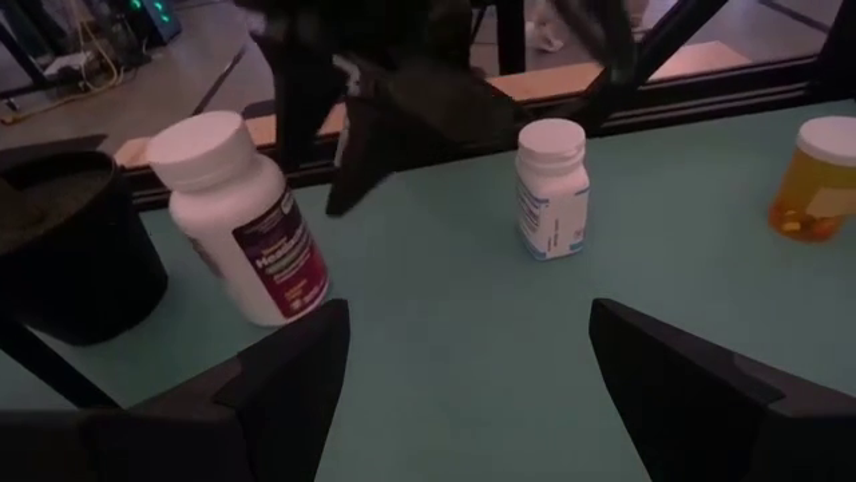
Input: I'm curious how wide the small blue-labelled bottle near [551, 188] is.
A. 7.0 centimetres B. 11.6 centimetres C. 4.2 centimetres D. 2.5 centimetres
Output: C.
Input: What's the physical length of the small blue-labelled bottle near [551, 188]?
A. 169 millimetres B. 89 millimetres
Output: B.
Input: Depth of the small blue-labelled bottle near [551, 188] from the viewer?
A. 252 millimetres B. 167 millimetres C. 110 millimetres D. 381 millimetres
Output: A.
